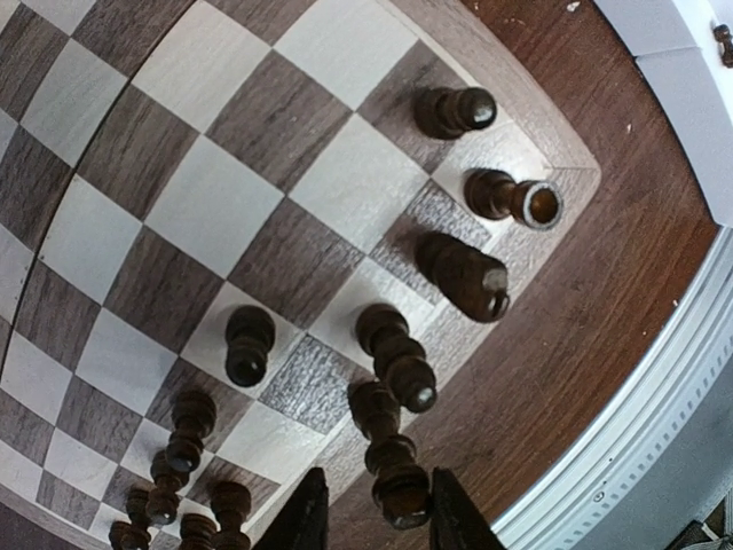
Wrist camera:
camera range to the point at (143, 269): 100 mm
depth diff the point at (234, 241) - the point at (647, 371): -103 mm
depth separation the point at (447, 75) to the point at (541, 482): 111 mm
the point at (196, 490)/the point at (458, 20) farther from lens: the point at (196, 490)
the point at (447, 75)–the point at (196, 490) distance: 175 mm
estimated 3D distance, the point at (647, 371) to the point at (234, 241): 252 mm
